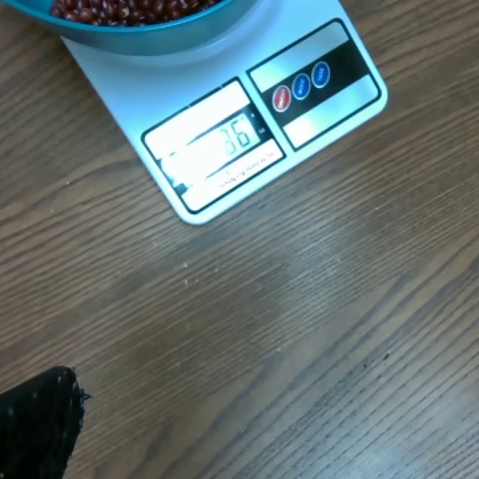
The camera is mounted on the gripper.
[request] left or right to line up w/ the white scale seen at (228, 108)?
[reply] Left.
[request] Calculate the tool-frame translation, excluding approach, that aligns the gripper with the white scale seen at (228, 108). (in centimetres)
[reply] Move 3.8 centimetres to the left and 3.0 centimetres up.
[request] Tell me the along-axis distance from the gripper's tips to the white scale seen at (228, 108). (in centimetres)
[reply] About 19.5 centimetres, forward only.
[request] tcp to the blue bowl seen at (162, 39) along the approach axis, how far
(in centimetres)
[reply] About 15.1 centimetres along the axis.
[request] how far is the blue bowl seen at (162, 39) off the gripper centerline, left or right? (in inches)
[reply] 2.4 inches to the left.
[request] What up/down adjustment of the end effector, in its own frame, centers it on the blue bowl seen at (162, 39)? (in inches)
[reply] The TCP, moving up or down in the gripper's own frame to center on the blue bowl seen at (162, 39), needs to go 2.7 inches up.
